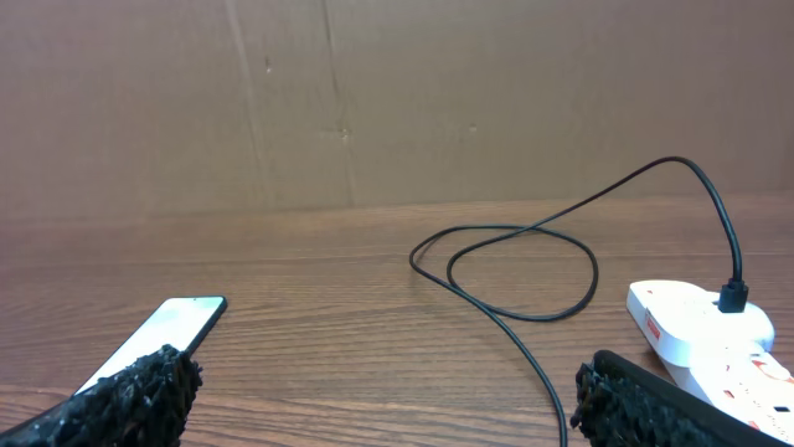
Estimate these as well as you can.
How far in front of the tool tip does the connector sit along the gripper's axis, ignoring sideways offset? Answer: ~6.0 in.
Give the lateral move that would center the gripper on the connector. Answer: Right by 8.9 in.
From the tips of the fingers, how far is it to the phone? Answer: ~15.1 in.
